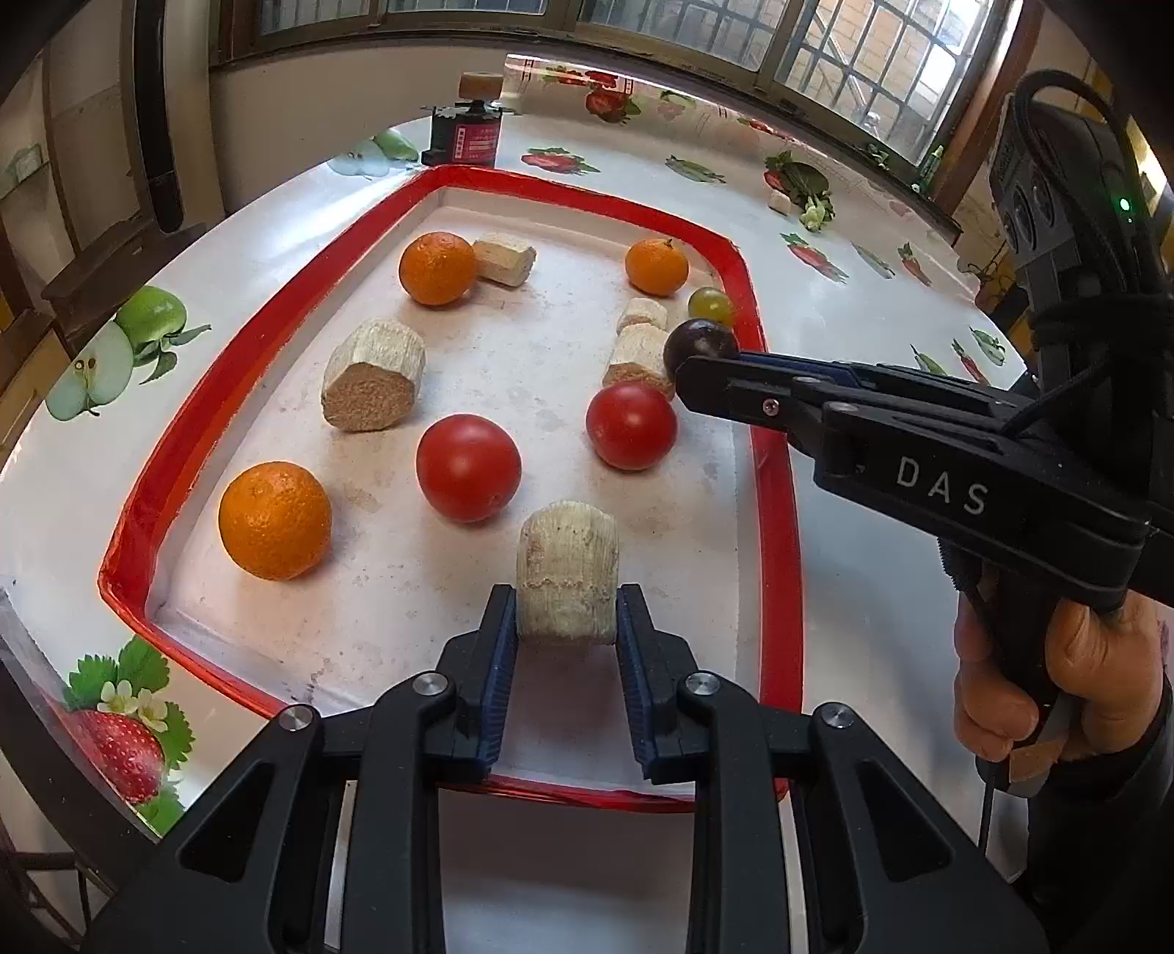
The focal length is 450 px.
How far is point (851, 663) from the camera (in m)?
0.143
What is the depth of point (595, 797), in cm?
8.2
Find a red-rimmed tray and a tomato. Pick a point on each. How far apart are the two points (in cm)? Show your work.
Red-rimmed tray: pixel (780, 591), depth: about 13.0 cm
Tomato: pixel (467, 461), depth: about 12.4 cm
Difference across the image: about 10.4 cm
Depth difference = 13.0 - 12.4 = 0.6 cm
Distance = sqrt(difference across the image^2 + depth difference^2) = sqrt(10.4^2 + 0.6^2) = 10.4 cm
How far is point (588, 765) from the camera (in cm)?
11.0
